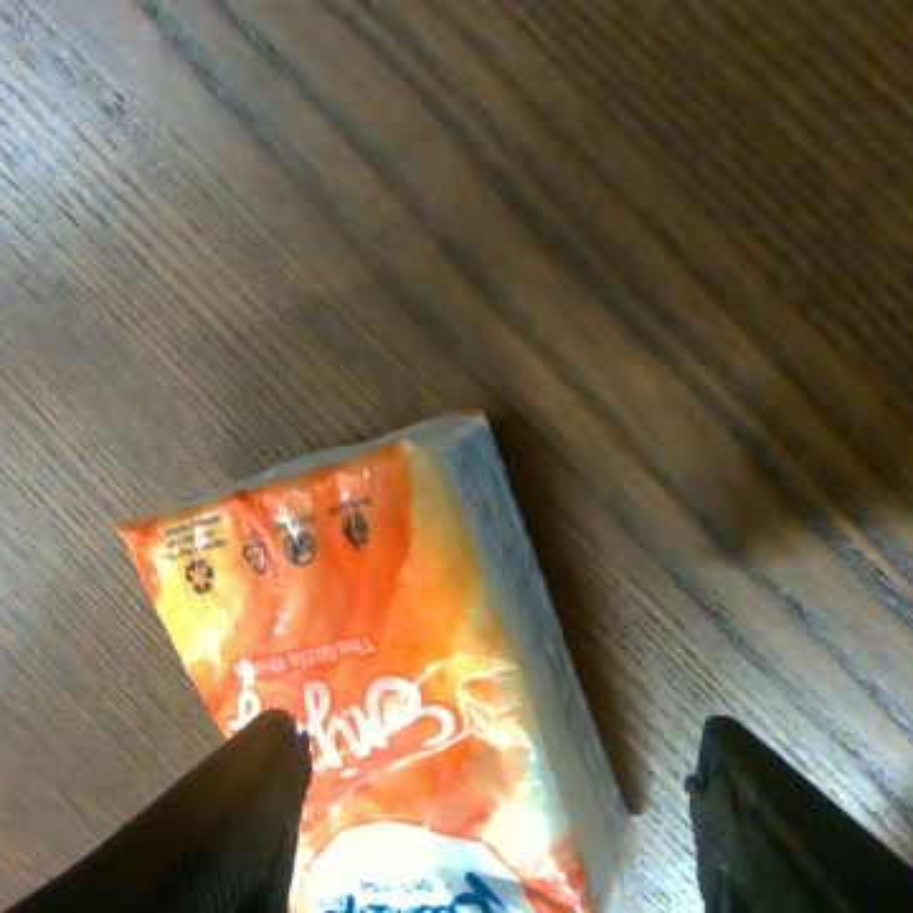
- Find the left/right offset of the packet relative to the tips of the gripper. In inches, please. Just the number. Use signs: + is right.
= -0.7
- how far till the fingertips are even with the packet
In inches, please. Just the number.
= 0.7
